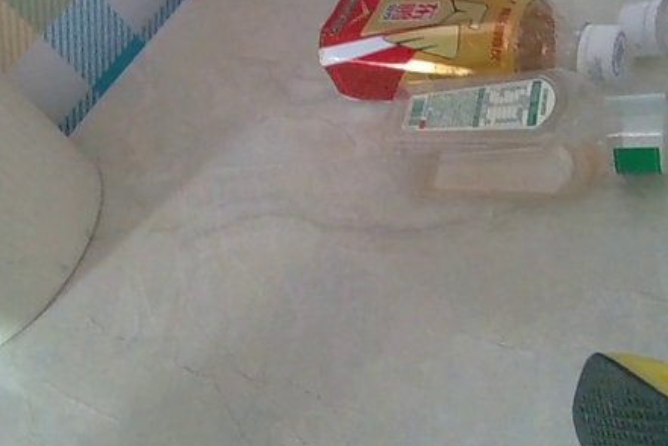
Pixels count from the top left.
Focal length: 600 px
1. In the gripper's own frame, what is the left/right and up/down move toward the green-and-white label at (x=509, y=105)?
11.7 cm right, then 3.3 cm down
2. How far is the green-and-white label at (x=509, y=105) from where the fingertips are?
24.6 cm
